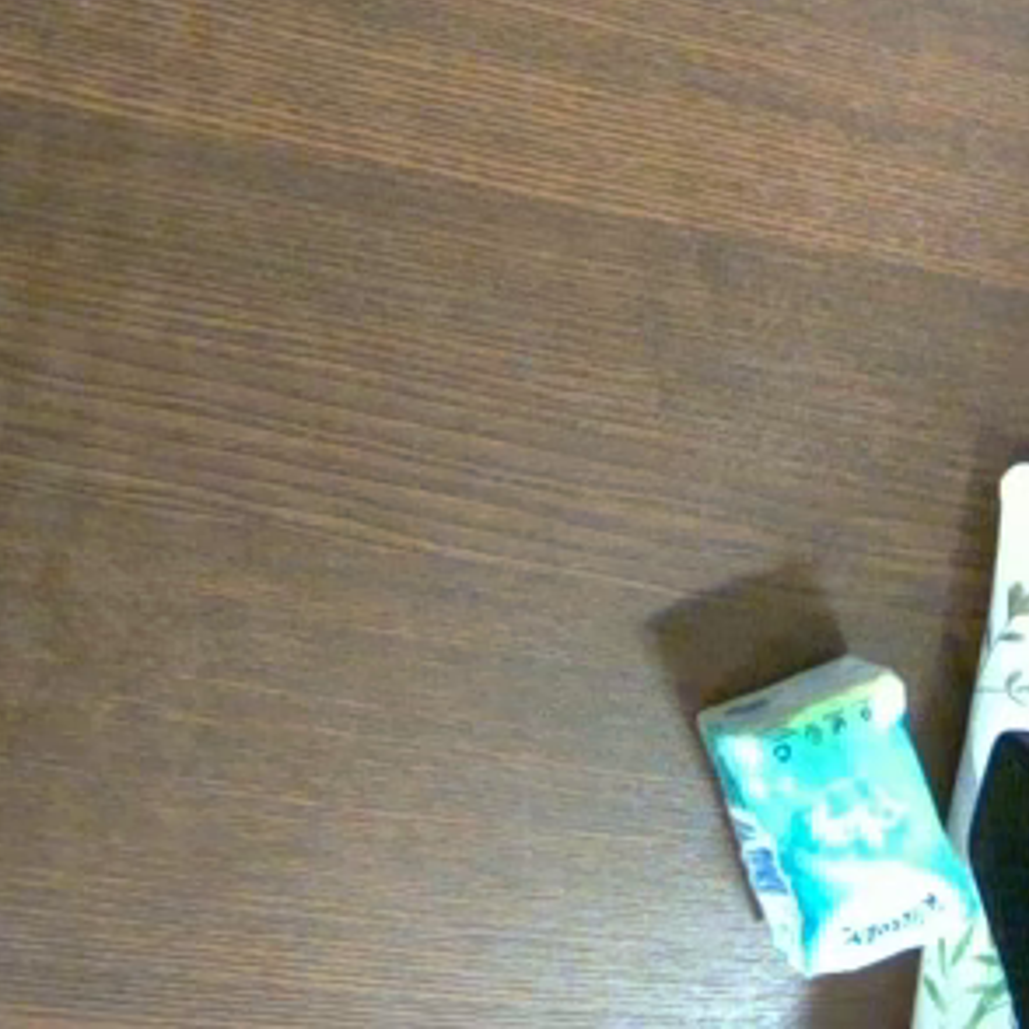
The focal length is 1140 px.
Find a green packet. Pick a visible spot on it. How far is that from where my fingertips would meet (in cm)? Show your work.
Where the fingertips would meet: pixel (412, 803), depth ≈ 9.5 cm
Green packet: pixel (859, 876), depth ≈ 29.7 cm
Ahead = object depth - fingertip depth = 29.7 - 9.5 = 20.2 cm
Right of the fingertips ≈ 11.5 cm
Down from the fingertips ≈ 9.1 cm
Total distance = √(ahead² + right² + down²) = √(20.2² + 11.5² + 9.1²) = 25.0 cm
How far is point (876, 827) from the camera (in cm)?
29.7
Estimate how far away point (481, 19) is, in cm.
32.2
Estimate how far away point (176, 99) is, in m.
0.314
